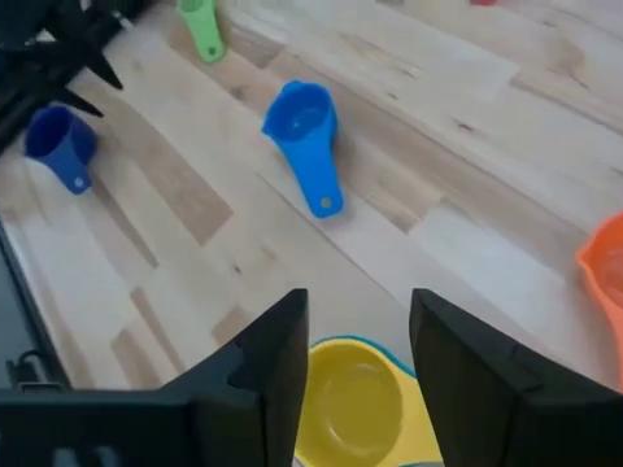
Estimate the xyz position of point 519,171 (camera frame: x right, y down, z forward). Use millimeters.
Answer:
(161, -48, 322)

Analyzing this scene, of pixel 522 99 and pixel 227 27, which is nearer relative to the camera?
pixel 522 99

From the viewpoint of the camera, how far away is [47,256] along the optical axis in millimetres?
504

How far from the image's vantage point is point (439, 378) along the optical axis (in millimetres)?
84

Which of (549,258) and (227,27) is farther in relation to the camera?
(227,27)

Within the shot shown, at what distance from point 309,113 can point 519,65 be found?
19.1 cm

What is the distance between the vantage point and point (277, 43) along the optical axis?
489 mm

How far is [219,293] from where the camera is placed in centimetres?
38.7

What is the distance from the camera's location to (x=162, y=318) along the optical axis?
40.2 centimetres

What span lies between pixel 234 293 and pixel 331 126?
0.565ft

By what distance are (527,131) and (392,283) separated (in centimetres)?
16.3

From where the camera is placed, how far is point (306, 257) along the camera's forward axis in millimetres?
366

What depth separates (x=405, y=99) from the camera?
390 millimetres

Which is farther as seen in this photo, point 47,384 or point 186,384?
point 47,384

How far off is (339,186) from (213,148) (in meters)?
0.179

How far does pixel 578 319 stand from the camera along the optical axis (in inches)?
10.59

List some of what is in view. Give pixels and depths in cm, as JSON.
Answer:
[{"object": "green cup", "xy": [201, 26], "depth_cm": 53.3}]

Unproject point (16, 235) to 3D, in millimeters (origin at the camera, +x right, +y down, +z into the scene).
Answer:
(-378, 3, 543)
